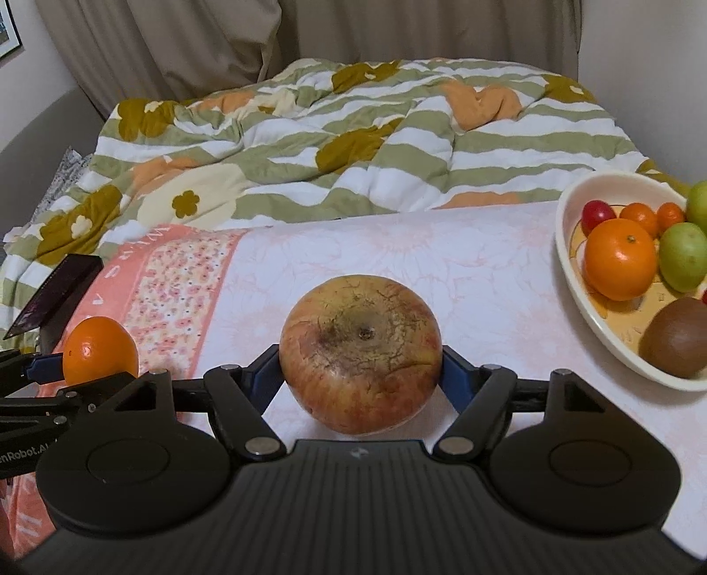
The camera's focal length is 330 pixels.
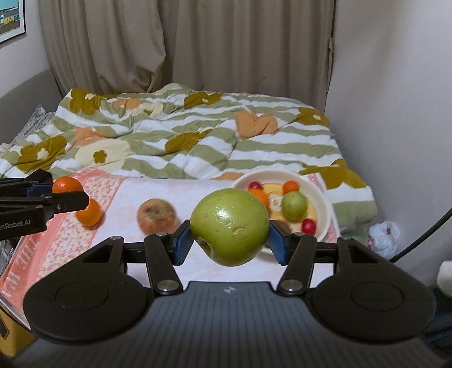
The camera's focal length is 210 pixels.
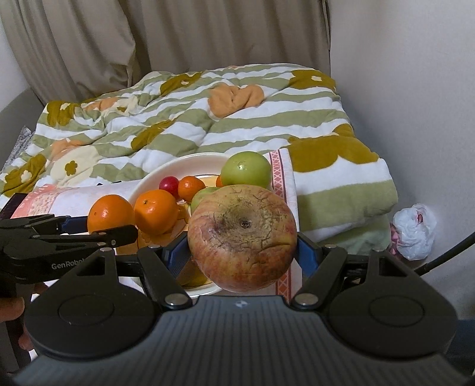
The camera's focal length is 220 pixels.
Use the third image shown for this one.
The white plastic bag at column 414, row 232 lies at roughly 0.451m from the camera.
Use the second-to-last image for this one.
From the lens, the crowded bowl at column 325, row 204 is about 0.378m away.
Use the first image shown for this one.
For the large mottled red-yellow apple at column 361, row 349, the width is 0.059m.
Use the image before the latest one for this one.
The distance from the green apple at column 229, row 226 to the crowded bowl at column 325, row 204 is 0.327m.
